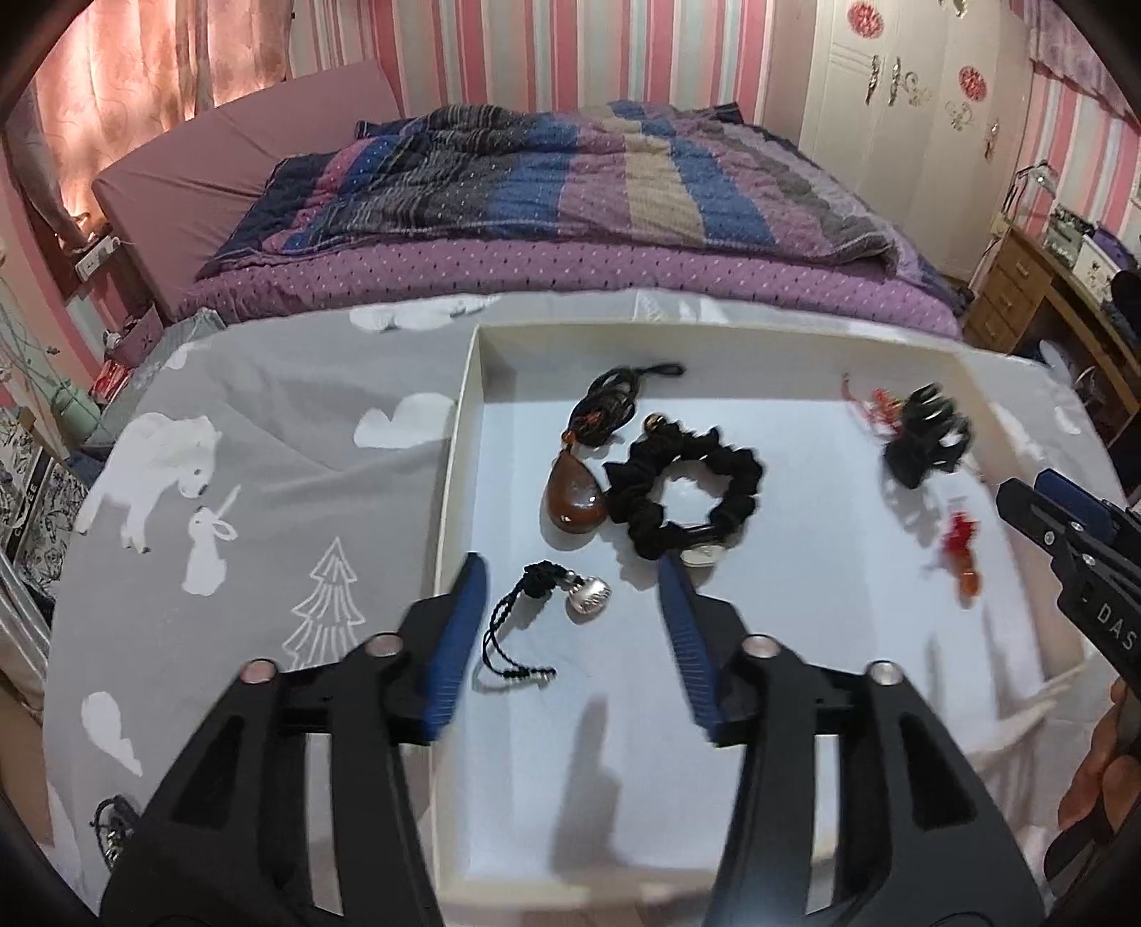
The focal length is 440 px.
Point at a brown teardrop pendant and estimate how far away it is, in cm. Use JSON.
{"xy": [575, 496], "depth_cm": 18.0}
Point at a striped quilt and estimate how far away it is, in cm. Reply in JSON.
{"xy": [571, 172], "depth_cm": 104.0}
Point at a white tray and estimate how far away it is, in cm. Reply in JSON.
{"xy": [457, 457], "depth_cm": 16.9}
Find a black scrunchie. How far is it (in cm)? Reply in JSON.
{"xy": [685, 493], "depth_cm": 19.3}
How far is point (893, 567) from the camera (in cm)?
16.7
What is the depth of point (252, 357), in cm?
25.2
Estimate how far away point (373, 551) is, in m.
0.174
